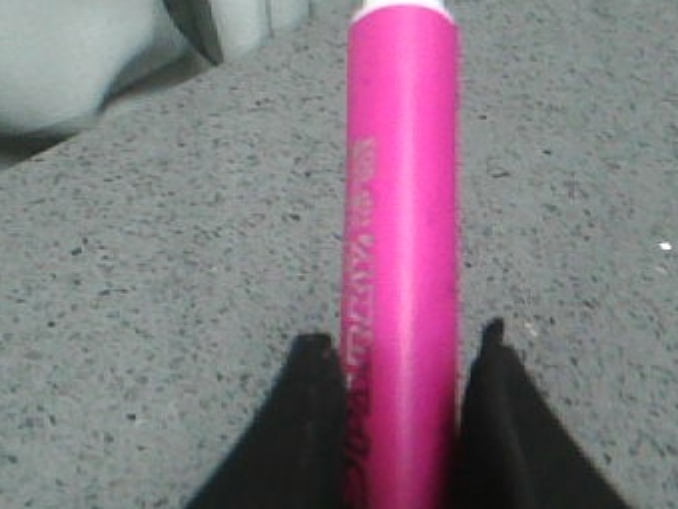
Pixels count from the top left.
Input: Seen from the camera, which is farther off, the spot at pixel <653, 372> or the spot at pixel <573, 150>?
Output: The spot at pixel <573, 150>
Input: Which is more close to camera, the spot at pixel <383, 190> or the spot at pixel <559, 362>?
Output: The spot at pixel <383, 190>
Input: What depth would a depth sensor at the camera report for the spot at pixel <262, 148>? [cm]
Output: 33.3 centimeters
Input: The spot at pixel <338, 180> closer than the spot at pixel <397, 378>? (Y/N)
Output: N
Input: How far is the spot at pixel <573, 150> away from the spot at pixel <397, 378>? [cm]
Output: 24.5 centimeters
